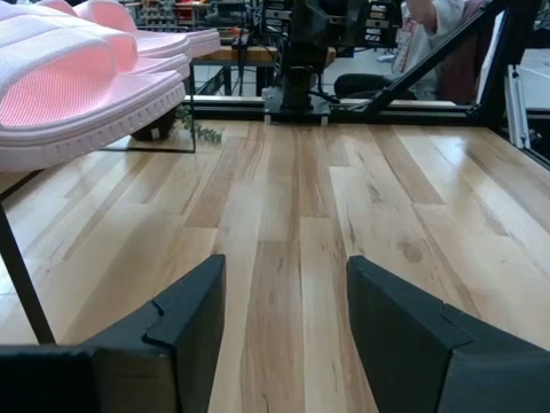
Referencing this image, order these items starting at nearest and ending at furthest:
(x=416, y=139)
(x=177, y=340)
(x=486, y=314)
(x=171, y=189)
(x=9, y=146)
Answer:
1. (x=177, y=340)
2. (x=9, y=146)
3. (x=486, y=314)
4. (x=171, y=189)
5. (x=416, y=139)

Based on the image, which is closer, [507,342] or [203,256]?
[507,342]

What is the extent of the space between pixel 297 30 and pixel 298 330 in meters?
0.505

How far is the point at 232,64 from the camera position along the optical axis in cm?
167.9

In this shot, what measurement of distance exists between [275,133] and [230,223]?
12.01 inches

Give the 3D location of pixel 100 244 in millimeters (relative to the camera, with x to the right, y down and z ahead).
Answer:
(-178, 39, 367)

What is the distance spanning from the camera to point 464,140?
658mm

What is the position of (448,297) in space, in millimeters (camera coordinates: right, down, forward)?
(146, 77, 319)

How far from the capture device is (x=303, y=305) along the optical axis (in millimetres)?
306

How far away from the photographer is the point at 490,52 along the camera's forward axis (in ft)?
2.223

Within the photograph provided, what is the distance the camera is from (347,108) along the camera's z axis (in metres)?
0.725

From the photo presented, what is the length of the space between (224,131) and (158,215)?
29.5 centimetres

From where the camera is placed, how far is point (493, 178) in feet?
1.721

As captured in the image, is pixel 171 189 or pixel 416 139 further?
pixel 416 139

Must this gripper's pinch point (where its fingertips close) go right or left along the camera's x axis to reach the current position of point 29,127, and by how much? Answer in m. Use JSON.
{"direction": "left", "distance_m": 0.118}

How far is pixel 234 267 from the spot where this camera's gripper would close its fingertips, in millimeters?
241

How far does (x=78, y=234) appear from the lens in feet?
1.254

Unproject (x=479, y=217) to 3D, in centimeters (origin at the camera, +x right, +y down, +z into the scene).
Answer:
(23.4, 1.3, 43.5)

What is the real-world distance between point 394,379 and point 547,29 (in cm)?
87.4

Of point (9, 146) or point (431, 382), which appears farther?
point (9, 146)

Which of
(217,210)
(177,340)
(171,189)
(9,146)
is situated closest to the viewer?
(177,340)

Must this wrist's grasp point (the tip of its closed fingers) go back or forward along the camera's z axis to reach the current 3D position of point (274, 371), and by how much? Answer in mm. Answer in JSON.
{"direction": "forward", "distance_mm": 142}

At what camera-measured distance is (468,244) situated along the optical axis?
1.268 feet

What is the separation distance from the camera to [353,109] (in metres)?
0.721

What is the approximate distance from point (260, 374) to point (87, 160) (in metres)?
0.450

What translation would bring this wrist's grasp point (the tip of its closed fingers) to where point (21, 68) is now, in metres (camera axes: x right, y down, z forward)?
(-0.126, -0.086, 0.060)
